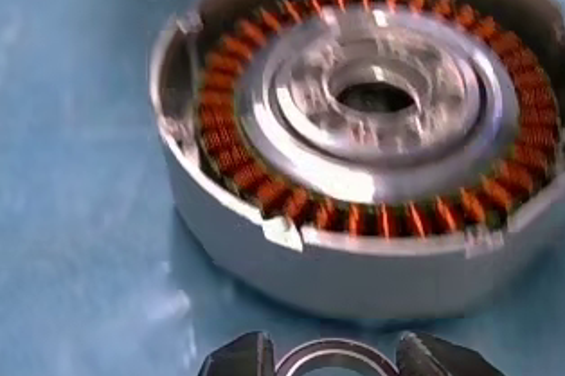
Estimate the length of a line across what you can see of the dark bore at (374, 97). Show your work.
Physical size ≈ 1.5 cm
Edges: (339, 97), (409, 97)
Size in the image = 409 - 339 = 70 px
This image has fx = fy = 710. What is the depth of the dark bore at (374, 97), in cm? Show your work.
Distance from the camera = focal length × physical size / size in the image = 710 × 1.5 / 70 = 15.2 cm
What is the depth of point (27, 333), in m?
0.147
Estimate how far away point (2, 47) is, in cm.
19.8
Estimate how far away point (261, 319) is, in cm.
14.6
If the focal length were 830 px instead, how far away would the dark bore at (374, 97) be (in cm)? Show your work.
Distance from the camera = focal length × physical size / size in the image = 830 × 1.5 / 70 = 17.8 cm
